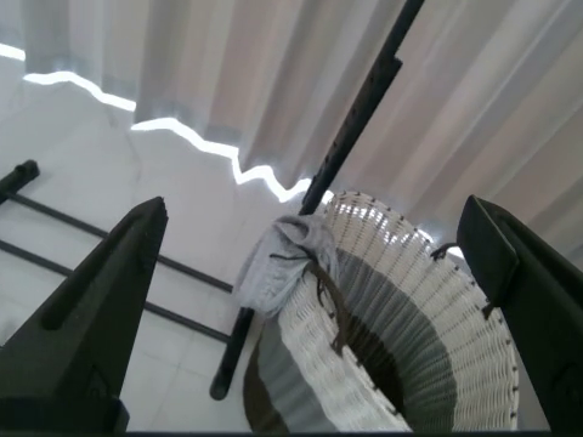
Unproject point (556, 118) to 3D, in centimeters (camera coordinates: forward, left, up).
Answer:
(112.9, -75.9, 28.6)

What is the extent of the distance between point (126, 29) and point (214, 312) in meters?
0.93

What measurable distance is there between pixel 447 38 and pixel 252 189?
0.74 meters

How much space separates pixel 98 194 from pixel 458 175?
111.9 centimetres

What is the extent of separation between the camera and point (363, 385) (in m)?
0.52

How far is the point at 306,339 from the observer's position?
61.0 centimetres

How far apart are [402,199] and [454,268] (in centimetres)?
70.0

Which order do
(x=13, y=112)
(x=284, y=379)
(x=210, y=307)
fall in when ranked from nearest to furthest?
(x=284, y=379), (x=210, y=307), (x=13, y=112)

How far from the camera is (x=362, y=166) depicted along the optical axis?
1.37 meters

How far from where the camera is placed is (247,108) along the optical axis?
52.38 inches

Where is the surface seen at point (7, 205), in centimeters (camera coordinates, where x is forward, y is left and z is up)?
(99.2, 72.5, 3.3)

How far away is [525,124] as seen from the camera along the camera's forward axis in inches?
45.52

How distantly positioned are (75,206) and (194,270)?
37.3cm

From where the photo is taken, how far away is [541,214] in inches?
53.01

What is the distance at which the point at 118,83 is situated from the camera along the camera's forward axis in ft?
4.46

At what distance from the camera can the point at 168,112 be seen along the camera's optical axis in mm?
1386

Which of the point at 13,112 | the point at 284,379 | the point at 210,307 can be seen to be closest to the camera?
the point at 284,379

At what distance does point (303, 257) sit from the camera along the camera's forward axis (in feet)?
1.92

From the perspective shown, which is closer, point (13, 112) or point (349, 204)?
point (349, 204)

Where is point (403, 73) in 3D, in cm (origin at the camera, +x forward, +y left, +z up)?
(114.5, -32.6, 42.1)

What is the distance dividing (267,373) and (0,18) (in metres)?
1.46

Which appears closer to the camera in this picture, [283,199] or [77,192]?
[77,192]

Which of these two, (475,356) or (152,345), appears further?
(152,345)
